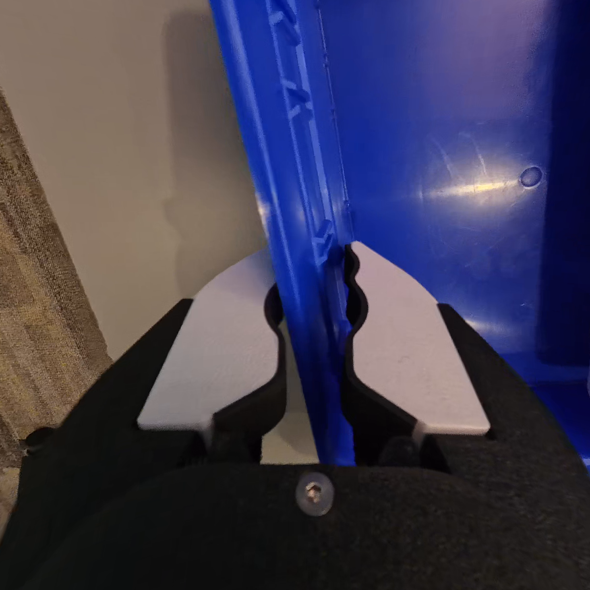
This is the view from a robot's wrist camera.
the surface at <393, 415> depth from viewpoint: 2.6 in
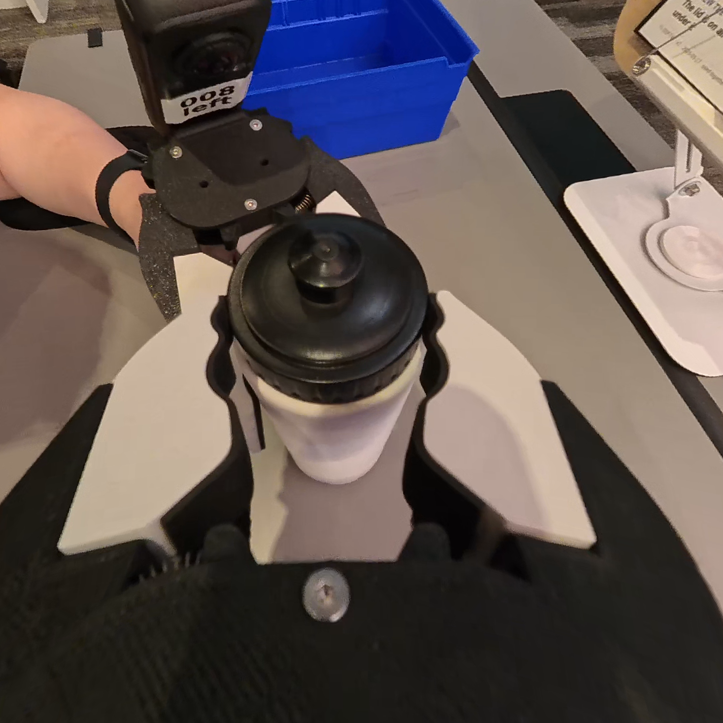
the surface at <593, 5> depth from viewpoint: 79.7 in
